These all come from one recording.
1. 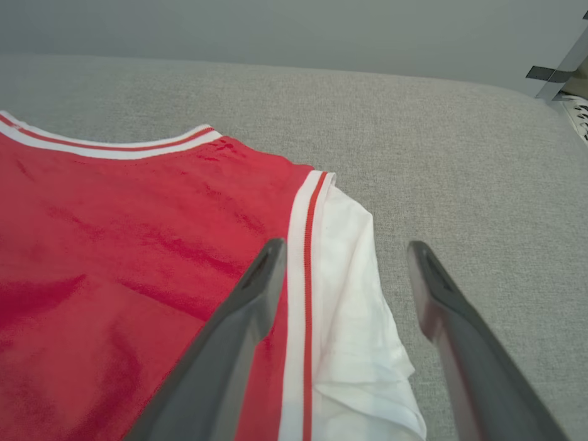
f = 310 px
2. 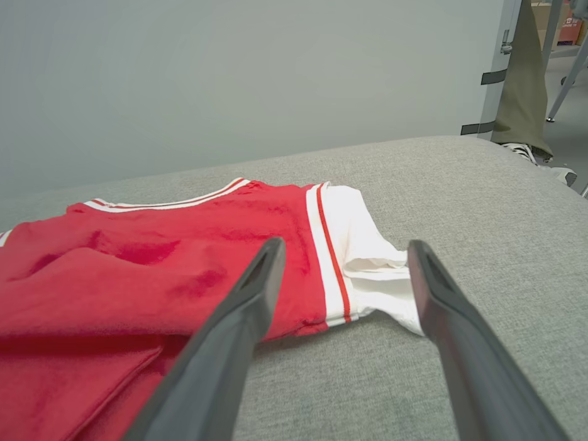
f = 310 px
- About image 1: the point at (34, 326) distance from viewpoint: 16.3 centimeters
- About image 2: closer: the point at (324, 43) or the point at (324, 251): the point at (324, 251)
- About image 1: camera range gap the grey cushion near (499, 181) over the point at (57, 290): 4.7 centimeters
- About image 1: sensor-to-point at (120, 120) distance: 24.5 centimeters
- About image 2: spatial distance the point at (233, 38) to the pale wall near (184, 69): 9.0 centimeters
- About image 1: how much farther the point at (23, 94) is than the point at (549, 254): 7.8 centimeters
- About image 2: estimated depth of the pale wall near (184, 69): 50.4 centimeters
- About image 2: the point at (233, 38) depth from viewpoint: 48.6 centimeters
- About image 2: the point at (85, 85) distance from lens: 51.1 centimeters
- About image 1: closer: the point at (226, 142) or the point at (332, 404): the point at (332, 404)
